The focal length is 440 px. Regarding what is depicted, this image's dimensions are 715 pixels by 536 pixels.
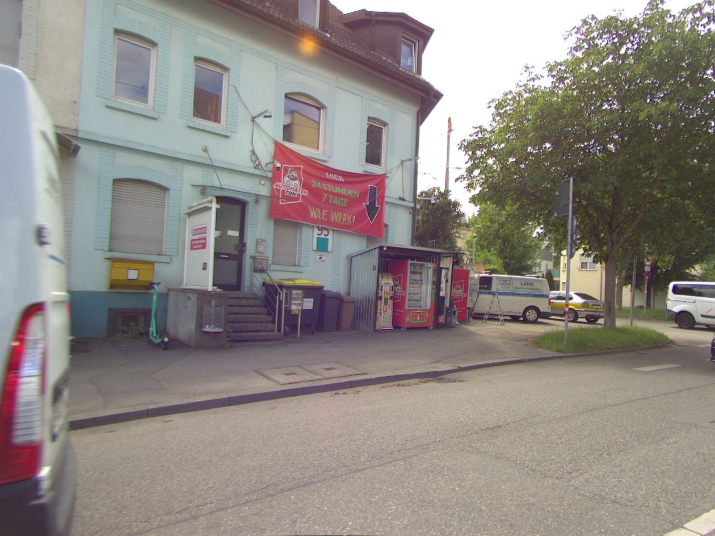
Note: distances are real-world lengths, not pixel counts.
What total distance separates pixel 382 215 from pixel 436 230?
9350 millimetres

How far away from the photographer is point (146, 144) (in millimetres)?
1862

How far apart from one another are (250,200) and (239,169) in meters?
0.81

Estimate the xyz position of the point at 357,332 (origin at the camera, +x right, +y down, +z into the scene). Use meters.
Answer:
(-0.01, 1.60, 11.35)

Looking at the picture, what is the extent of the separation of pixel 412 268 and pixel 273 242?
4303 mm

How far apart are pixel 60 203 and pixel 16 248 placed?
0.72ft

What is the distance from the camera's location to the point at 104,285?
168cm

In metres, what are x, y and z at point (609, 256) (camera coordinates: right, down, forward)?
(7.89, -0.35, 14.29)

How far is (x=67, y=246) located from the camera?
1.64 metres

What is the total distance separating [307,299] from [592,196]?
10.1m

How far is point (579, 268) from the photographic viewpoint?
165 ft

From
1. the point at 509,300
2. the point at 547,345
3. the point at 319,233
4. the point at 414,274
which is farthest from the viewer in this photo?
the point at 509,300

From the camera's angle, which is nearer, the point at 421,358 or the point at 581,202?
the point at 421,358

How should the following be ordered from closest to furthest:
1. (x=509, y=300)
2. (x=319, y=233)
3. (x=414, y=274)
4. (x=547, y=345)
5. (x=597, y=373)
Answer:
(x=597, y=373), (x=547, y=345), (x=319, y=233), (x=414, y=274), (x=509, y=300)

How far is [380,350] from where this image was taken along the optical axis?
9173 mm

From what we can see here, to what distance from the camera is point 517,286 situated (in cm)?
1943

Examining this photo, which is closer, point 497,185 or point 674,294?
point 497,185

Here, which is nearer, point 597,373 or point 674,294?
point 597,373

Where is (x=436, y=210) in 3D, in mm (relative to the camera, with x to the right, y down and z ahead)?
(3987, -2797, 22444)

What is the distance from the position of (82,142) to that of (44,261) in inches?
19.3

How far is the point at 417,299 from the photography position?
44.9ft

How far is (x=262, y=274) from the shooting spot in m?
11.4

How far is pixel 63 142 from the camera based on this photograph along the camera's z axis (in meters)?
1.69
